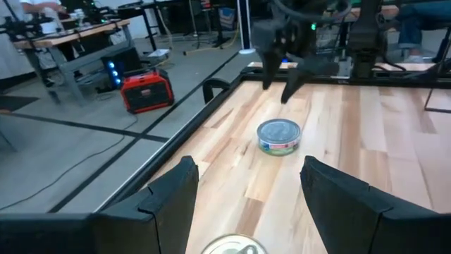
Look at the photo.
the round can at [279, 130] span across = 3.3 inches
